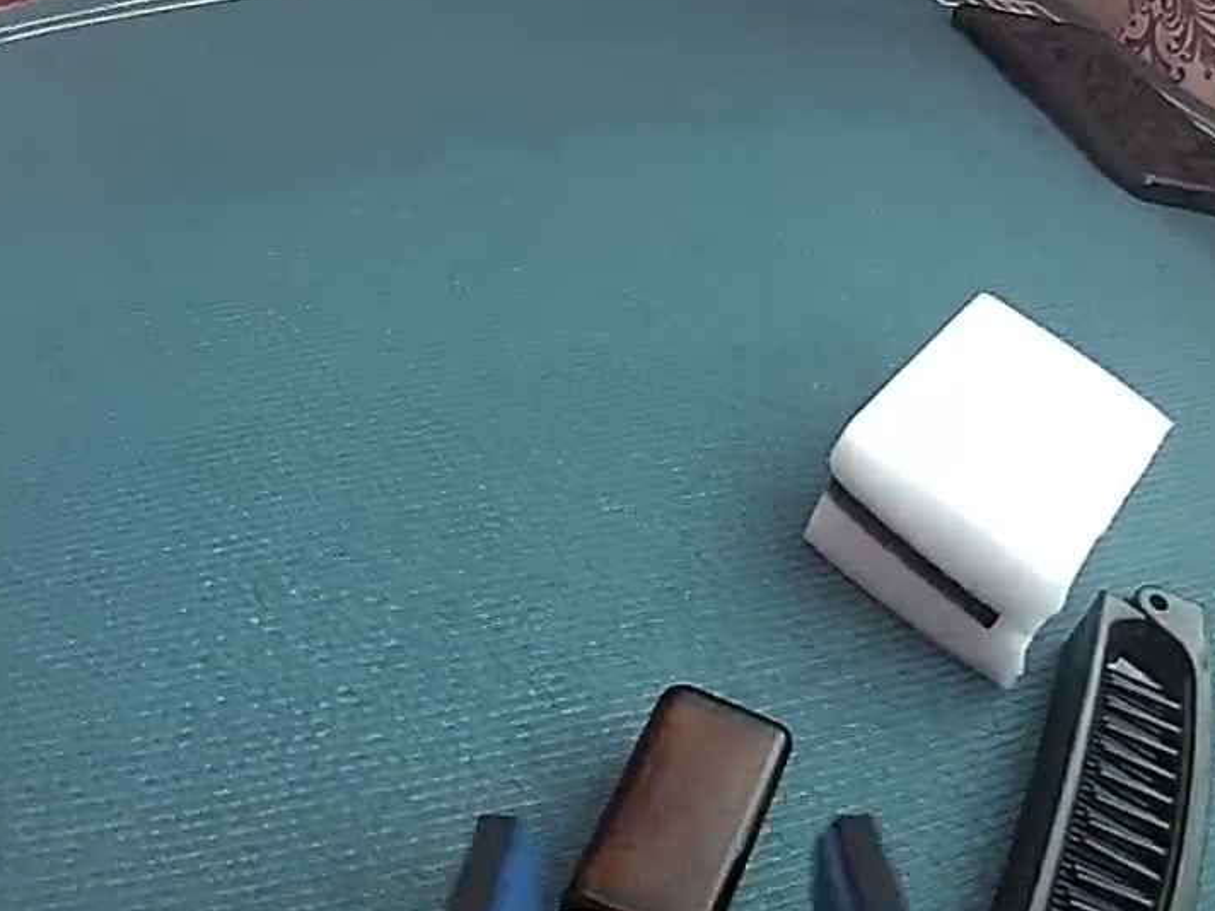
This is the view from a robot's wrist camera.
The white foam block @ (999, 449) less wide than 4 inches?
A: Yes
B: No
A
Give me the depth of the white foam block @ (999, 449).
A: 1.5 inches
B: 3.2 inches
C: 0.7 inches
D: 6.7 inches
D
